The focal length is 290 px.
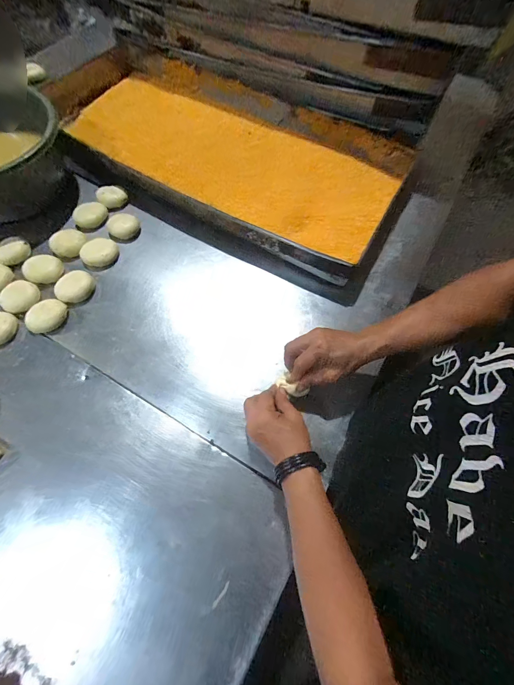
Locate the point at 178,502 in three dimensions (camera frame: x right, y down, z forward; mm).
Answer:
(-110, 222, 404)

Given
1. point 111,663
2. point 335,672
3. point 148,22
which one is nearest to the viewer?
point 335,672

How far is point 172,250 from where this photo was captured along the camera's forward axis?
574mm

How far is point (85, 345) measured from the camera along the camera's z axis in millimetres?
494

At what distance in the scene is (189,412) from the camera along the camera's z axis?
45.9 centimetres

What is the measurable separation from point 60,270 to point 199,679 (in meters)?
0.634

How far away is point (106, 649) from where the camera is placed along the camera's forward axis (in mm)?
346

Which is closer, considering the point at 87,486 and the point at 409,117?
the point at 87,486

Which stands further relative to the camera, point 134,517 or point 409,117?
point 409,117

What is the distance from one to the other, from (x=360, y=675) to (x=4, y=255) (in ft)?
2.443

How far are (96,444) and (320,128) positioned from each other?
2.640 feet

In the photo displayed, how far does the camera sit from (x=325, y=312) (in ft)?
1.751

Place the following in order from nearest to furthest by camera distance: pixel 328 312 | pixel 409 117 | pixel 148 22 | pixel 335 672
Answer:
1. pixel 335 672
2. pixel 328 312
3. pixel 409 117
4. pixel 148 22

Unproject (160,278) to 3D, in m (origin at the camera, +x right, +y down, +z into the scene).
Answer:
(-0.183, -0.121, 0.551)

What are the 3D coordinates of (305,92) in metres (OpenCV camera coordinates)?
(0.107, -0.549, 0.639)

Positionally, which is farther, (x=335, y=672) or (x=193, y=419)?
(x=193, y=419)

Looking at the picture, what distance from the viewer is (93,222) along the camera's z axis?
583mm

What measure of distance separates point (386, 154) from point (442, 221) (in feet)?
0.637

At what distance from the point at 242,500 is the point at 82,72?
1090 millimetres

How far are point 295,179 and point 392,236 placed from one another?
0.242 metres

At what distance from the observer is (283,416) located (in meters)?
0.380

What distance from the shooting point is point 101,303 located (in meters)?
0.517

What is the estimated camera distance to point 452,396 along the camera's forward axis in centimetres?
22.2
